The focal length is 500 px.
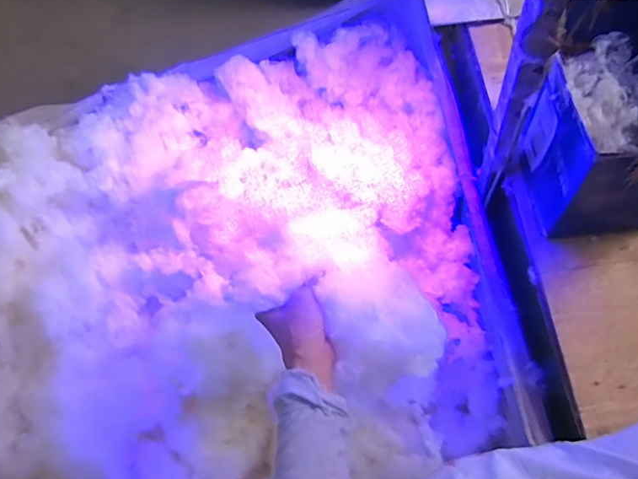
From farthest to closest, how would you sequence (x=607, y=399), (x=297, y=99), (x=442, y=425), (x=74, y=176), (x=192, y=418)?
(x=297, y=99) > (x=74, y=176) > (x=192, y=418) > (x=442, y=425) > (x=607, y=399)

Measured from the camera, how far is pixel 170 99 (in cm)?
101.7

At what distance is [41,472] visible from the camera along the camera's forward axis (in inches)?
32.76

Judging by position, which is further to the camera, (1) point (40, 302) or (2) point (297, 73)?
(2) point (297, 73)

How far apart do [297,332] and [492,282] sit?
14.45 inches

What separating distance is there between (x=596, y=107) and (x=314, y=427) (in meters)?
0.491

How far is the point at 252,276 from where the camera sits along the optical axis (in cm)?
51.2

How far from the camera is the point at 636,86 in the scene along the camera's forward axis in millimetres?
565

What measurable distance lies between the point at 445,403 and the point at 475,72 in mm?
559

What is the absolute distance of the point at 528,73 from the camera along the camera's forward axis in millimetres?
511

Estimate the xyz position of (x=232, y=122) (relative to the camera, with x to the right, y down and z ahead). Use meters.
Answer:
(-0.165, -0.237, 1.027)

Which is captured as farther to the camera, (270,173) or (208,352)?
(270,173)

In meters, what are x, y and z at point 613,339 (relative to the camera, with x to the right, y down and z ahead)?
(0.392, 0.134, 0.609)

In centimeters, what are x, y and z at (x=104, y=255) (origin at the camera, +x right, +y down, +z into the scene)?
(-34.7, 2.3, 91.5)

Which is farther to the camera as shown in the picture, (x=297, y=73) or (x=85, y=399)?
(x=297, y=73)

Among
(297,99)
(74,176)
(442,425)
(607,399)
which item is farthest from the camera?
(297,99)

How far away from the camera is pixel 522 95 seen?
0.537 m

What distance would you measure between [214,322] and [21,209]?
0.381 m

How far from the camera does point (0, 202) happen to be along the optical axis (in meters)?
0.894

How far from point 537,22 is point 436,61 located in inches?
18.51

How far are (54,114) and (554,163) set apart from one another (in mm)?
931

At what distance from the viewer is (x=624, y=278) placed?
636 mm

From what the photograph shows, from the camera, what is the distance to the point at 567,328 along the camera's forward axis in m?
0.613
